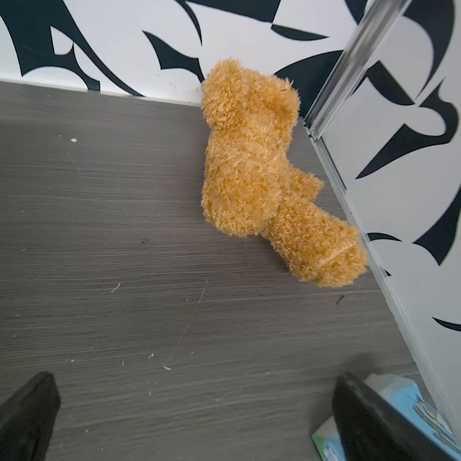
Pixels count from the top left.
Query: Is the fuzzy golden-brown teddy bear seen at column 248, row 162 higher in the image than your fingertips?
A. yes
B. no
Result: A
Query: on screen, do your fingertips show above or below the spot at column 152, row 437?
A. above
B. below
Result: A
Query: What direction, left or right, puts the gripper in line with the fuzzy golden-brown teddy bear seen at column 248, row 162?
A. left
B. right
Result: B
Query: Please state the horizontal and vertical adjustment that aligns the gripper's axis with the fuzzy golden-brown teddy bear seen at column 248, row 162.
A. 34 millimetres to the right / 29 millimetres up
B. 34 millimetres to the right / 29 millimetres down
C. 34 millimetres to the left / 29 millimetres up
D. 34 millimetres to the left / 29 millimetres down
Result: A
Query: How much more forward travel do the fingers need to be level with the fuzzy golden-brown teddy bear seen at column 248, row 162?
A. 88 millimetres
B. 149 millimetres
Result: B
